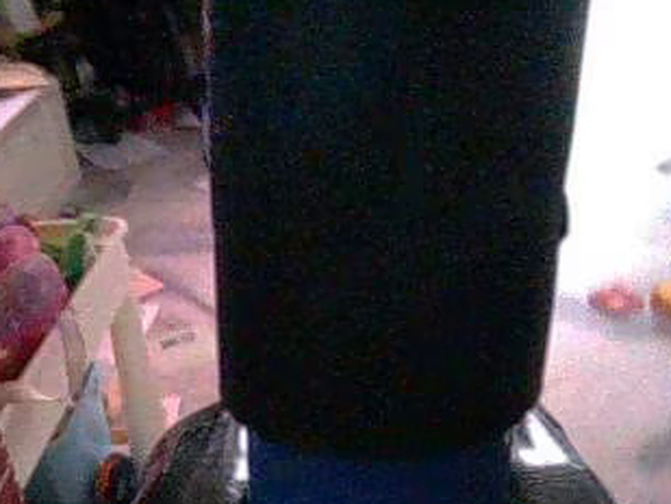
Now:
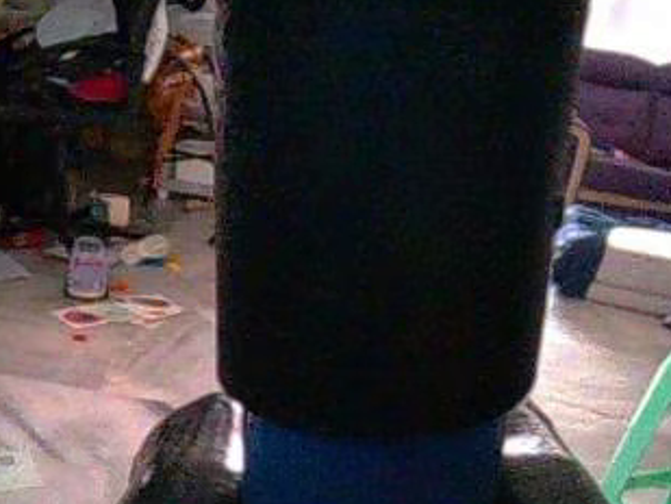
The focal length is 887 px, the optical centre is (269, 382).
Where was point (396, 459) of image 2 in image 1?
on the gripper
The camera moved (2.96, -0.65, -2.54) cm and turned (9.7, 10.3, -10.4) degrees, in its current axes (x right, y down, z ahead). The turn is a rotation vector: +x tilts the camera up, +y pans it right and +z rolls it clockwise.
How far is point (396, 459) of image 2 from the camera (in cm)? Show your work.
Same point in image 1: it moves with the camera, so can't triangulate
Estimated depth ≈ 6.1 cm
